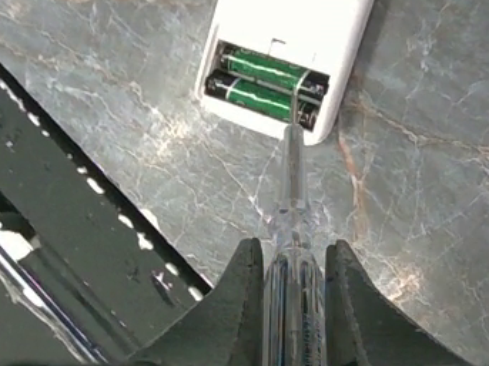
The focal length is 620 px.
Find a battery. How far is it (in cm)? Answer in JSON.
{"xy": [253, 66], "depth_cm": 22.9}
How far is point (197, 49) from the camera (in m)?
0.249
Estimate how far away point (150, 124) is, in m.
0.260
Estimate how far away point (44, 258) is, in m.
0.283
